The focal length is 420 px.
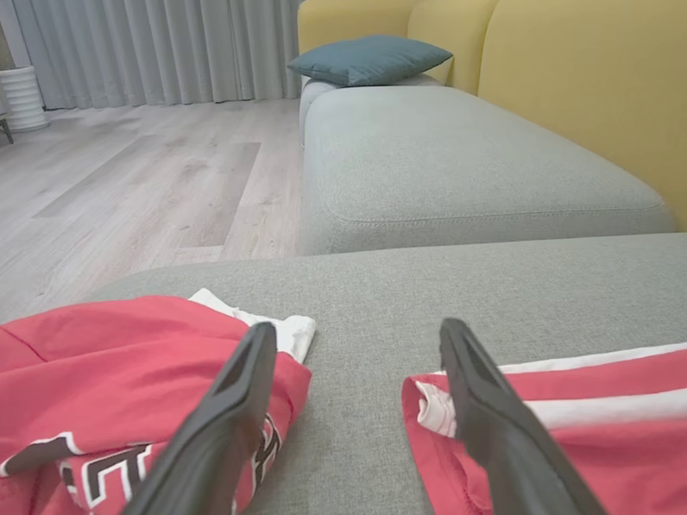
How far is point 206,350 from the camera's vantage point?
0.203 meters

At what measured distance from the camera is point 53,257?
124.1cm

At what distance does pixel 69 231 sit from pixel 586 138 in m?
1.510

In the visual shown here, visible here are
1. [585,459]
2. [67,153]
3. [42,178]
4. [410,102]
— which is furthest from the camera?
[67,153]

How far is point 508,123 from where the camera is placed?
37.19 inches

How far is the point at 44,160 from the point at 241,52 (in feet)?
5.935

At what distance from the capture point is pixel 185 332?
0.220m

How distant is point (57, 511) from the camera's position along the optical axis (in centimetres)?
15.5

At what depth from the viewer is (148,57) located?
338.0cm

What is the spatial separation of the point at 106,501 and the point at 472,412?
0.451ft

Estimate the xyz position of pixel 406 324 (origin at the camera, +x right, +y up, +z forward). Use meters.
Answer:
(0.046, -0.049, 0.304)

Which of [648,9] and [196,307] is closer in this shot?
[196,307]

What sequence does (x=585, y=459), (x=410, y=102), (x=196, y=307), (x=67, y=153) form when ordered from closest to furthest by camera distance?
(x=585, y=459) → (x=196, y=307) → (x=410, y=102) → (x=67, y=153)

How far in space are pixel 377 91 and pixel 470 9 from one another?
1.850ft

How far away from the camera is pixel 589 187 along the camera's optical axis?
63.0cm

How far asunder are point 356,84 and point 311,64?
0.265 m

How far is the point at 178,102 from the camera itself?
3.529 meters

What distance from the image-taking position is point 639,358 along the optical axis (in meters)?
0.230

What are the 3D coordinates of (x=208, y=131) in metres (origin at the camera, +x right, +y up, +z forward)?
(-0.811, 0.754, 2.630)

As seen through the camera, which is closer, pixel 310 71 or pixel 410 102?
pixel 410 102

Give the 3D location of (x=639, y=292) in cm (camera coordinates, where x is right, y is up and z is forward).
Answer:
(23.6, -2.8, 32.5)

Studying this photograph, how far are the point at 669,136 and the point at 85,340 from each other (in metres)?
0.847

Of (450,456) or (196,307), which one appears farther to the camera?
(196,307)
